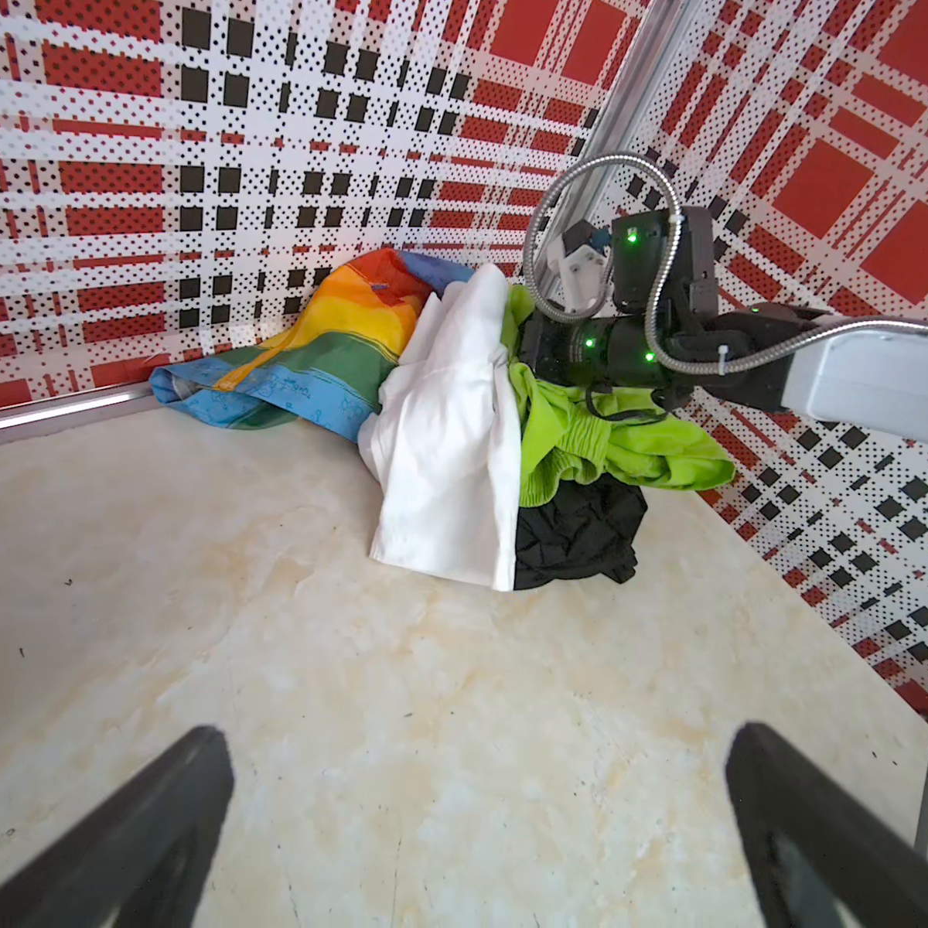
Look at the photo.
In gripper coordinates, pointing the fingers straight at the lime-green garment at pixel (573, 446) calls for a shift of 8.9cm to the right and 10.8cm down.
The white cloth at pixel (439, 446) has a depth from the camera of 43.5cm.
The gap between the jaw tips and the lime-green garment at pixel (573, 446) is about 37.6cm.
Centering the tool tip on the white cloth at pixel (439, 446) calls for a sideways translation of 2.7cm to the left.
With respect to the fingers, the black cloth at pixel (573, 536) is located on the right.
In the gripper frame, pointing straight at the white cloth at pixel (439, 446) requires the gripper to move down.
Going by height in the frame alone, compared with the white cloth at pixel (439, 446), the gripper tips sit lower.
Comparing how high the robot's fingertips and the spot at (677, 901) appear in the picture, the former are higher.
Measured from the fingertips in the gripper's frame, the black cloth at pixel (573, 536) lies 10.0cm to the right, 20.7cm down and 36.6cm forward.
